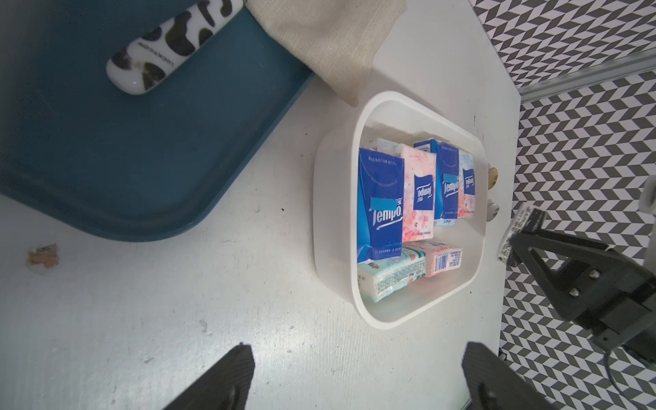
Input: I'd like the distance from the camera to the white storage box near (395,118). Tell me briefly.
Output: Around 0.190 metres.
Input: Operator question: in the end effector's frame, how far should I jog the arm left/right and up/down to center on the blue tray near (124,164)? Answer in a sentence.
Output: It's 0.111 metres to the left and 0.057 metres up in the gripper's frame.
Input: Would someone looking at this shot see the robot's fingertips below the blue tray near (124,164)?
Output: Yes.
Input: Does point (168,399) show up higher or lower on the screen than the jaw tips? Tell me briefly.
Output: Point (168,399) is lower in the picture.
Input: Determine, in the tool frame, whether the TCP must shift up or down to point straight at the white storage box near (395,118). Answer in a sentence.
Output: The gripper should go up.
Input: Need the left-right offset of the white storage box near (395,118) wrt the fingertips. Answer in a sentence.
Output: That's 0.043 metres to the right.
